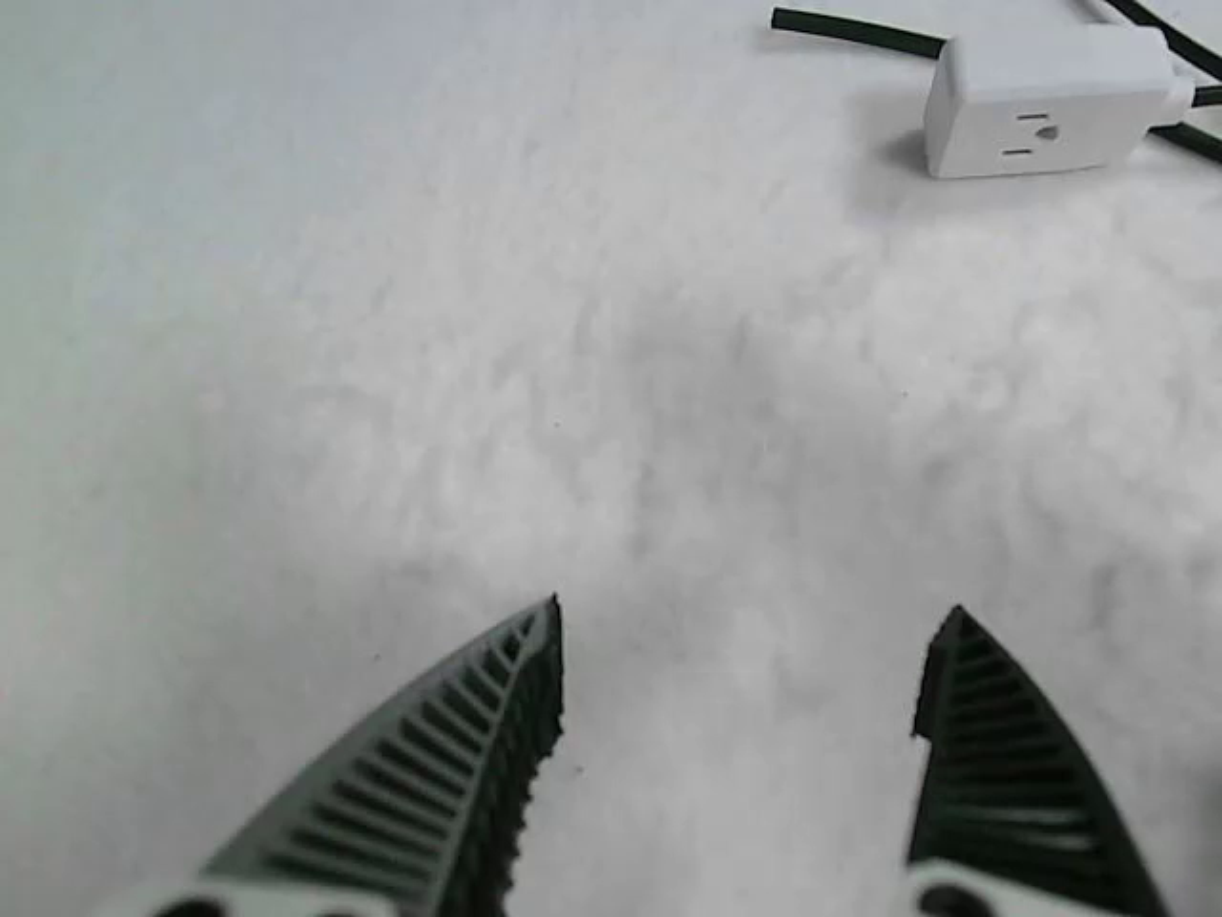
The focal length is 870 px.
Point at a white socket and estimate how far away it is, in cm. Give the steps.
Pixel: (1049, 102)
Edges: (925, 112), (1193, 87)
Apparent span = √((1193 - 925)² + (112 - 87)²) = 269 px
Physical span ≈ 5.4 cm
Depth = focal length · physical span / apparent span = 870 · 5.4 / 269 = 17.5 cm
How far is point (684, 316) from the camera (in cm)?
18.2
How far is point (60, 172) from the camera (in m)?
0.209
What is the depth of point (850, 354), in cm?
17.6
